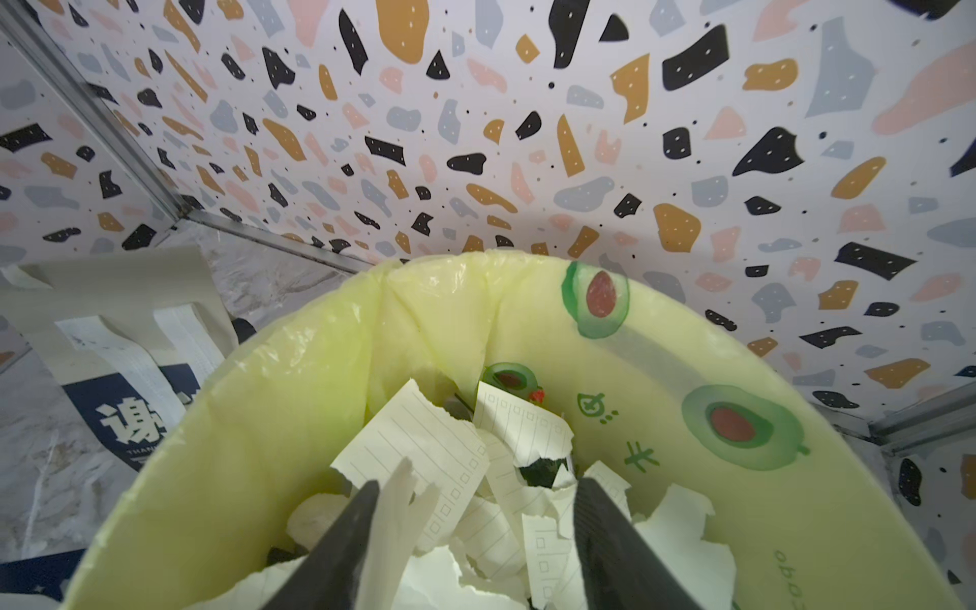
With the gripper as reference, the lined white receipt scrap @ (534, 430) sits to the right.
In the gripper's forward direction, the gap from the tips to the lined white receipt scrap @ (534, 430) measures 10.5 centimetres.
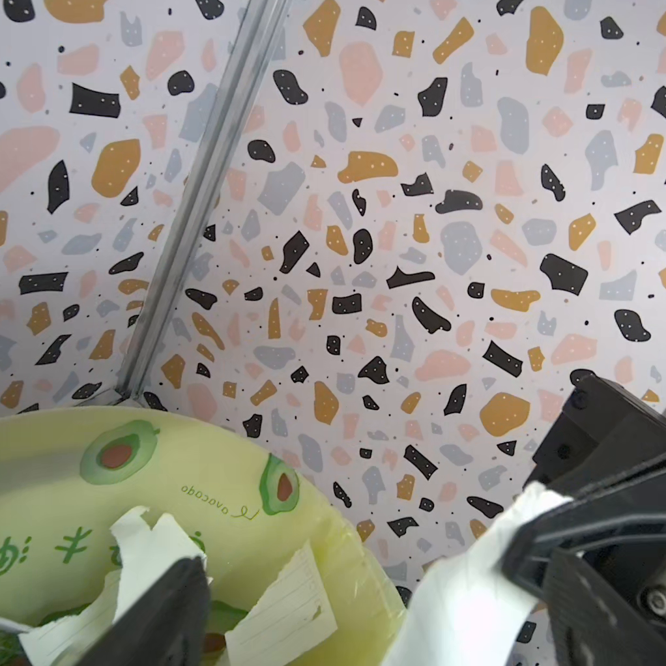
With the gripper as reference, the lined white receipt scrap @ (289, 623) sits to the left.
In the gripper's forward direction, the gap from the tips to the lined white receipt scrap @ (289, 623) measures 9.6 centimetres.
